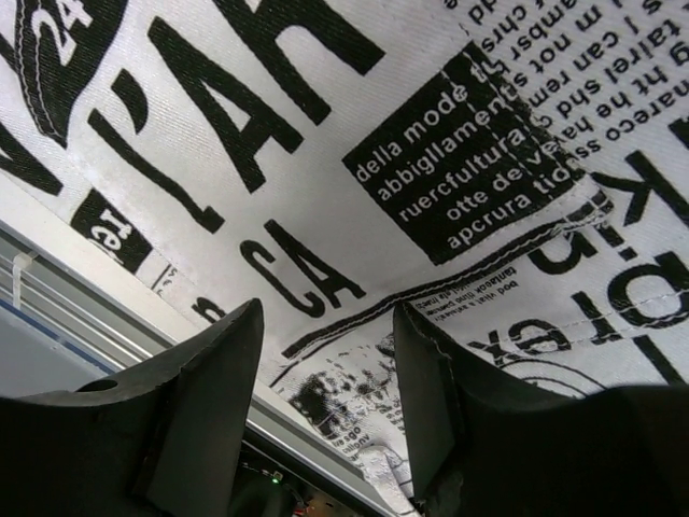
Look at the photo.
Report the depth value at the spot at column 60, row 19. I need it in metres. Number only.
0.123

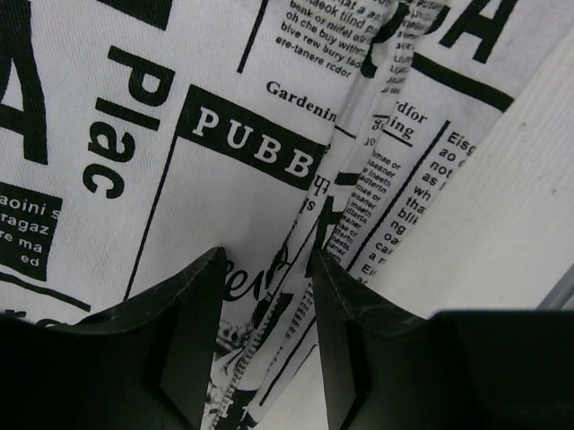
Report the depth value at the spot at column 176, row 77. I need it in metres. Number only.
0.124

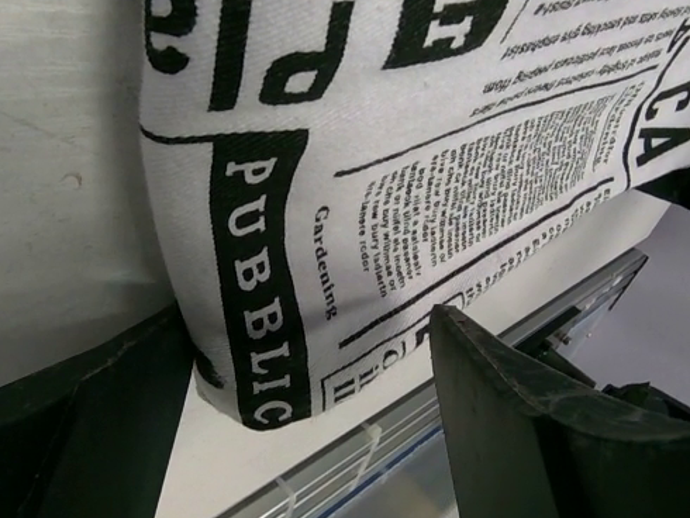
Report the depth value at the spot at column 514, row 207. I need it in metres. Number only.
0.191

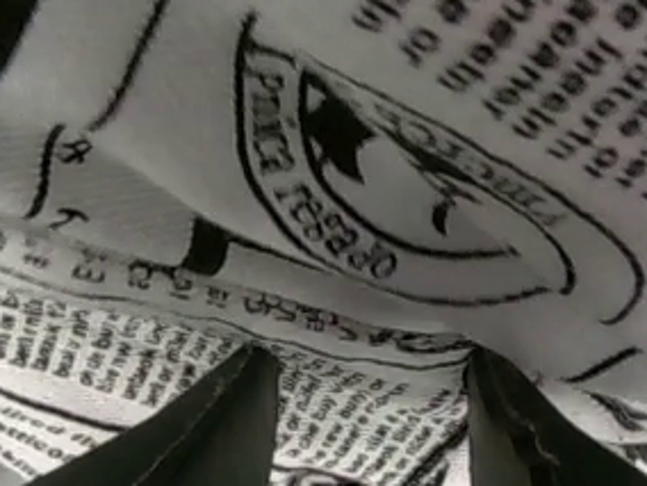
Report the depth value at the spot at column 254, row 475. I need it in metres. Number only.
0.125

